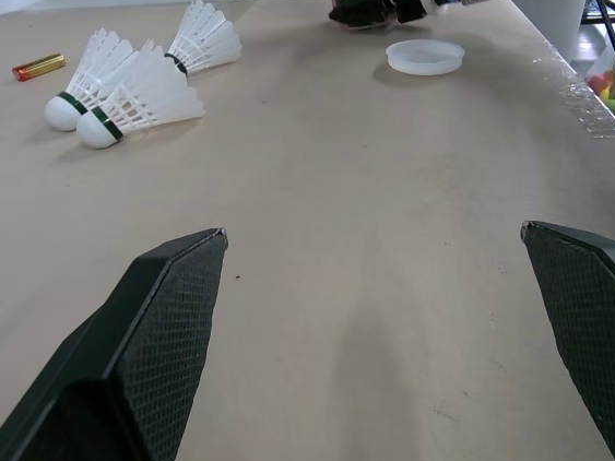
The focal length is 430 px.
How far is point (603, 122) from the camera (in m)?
0.288
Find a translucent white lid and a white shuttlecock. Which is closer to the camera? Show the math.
Translucent white lid: pixel (413, 57), depth ≈ 39.6 cm
White shuttlecock: pixel (107, 56), depth ≈ 33.1 cm
Compare the depths: 33.1 < 39.6
Answer: white shuttlecock
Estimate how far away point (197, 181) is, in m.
0.257
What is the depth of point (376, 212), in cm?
22.3
